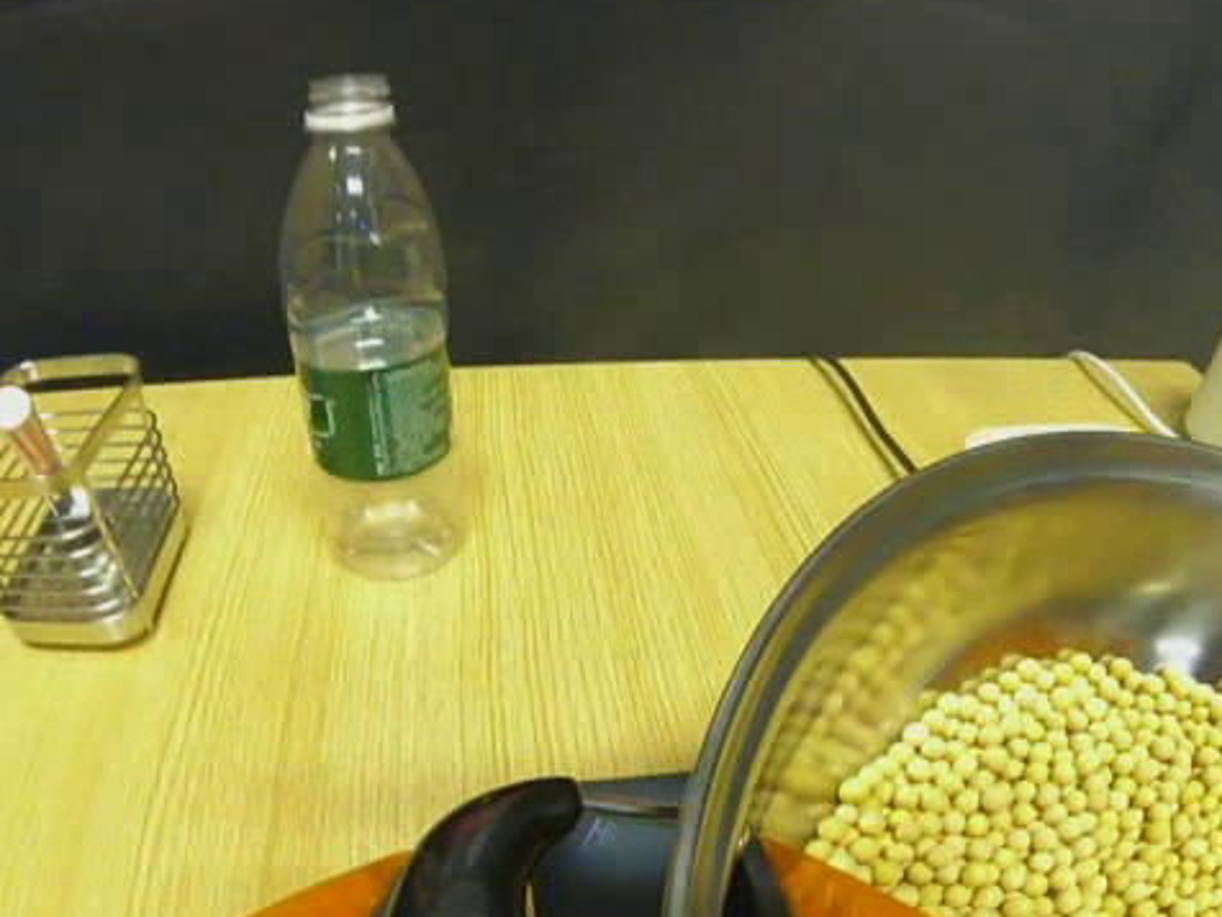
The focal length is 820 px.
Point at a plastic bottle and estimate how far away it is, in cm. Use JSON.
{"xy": [363, 278], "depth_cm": 28.4}
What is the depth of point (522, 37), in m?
0.448
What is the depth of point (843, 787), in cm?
18.6
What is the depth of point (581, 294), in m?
0.575
